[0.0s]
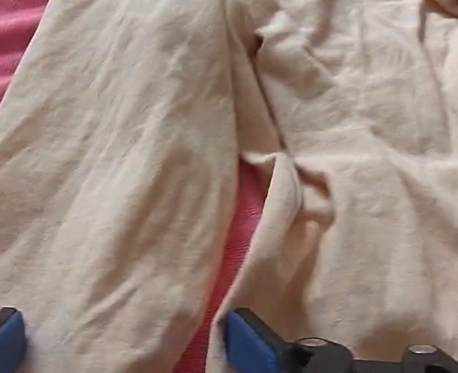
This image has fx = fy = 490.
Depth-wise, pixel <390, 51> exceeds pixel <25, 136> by 2.5 in.
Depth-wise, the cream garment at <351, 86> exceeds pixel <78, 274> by 2.8 in.
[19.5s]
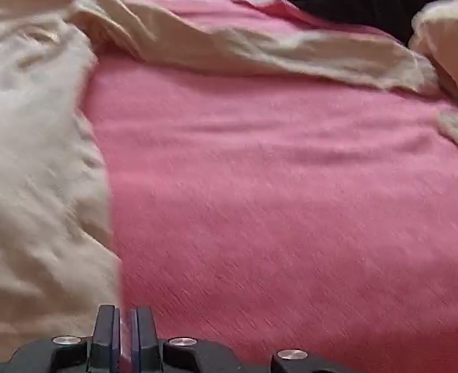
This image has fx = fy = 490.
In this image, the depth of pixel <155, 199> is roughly 10.4 in.
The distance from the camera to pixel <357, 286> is 9.4 in.
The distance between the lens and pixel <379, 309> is 9.1 in.
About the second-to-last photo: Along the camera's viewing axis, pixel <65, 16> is 7.6 in out.
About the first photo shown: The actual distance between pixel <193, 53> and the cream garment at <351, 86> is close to 2.9 in.
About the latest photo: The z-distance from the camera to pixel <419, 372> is 8.5 in.
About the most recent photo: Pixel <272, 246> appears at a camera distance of 9.8 in.
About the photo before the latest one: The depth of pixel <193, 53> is 7.2 in.
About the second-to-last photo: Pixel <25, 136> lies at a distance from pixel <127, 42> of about 2.1 in.
